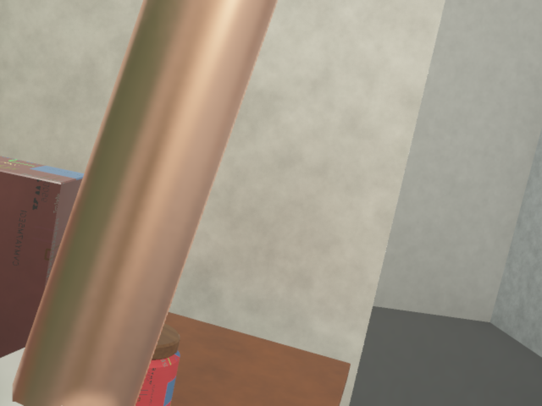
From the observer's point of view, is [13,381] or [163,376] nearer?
[13,381]

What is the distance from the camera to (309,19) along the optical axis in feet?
3.432

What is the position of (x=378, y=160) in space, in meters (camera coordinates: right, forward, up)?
(0.175, 1.043, 0.070)

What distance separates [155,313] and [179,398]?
433 mm

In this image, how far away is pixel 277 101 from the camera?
3.513 ft

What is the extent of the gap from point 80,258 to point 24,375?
0.228ft

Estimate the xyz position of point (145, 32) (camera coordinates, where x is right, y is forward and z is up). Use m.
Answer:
(-0.062, 0.316, 0.084)

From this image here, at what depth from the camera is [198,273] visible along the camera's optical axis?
113.1cm

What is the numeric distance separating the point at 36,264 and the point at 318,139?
714 millimetres

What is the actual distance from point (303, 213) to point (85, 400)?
77.8 centimetres

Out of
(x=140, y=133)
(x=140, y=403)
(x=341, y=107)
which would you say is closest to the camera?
(x=140, y=133)

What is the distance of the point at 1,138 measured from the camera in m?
1.194

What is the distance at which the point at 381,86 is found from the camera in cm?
103.1

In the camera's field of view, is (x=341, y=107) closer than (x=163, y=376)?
No

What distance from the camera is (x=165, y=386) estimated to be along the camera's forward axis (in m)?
0.599

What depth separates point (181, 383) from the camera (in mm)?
768

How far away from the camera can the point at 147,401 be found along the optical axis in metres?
0.588

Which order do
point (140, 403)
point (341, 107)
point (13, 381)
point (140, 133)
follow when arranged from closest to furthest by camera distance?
point (140, 133) < point (13, 381) < point (140, 403) < point (341, 107)

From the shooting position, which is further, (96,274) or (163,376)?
(163,376)

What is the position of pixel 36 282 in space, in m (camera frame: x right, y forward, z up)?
(-0.147, 0.400, -0.050)

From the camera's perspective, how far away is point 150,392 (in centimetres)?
58.7

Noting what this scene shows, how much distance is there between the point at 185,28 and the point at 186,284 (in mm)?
869
